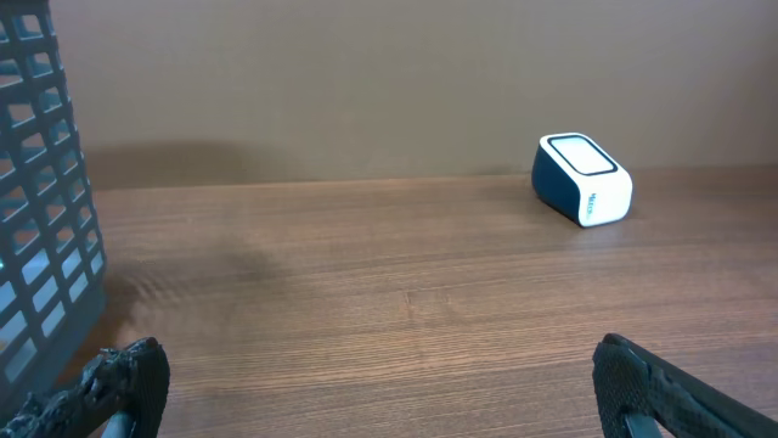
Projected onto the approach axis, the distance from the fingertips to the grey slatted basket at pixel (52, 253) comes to 6.7 in.
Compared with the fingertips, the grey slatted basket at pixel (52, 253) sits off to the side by 9.6 in left.
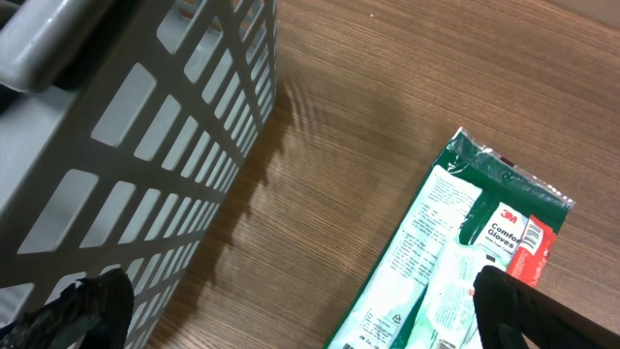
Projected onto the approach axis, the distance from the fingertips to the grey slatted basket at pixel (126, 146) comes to 1.8 in.
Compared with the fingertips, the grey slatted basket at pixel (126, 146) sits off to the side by 2.9 in left.
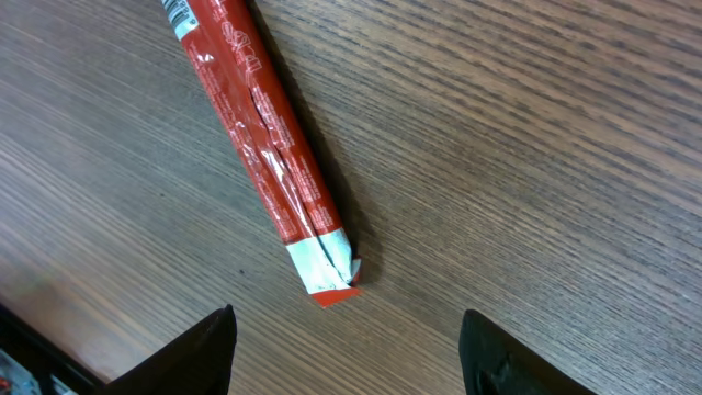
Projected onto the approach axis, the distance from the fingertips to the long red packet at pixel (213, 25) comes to 2.3 in.
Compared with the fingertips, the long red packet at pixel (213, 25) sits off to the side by 1.8 in left.
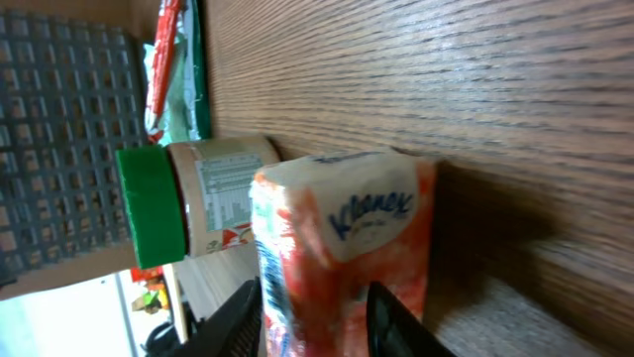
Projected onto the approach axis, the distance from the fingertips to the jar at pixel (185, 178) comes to 2.8 in.
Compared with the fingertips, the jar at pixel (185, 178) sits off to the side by 2.5 in left.
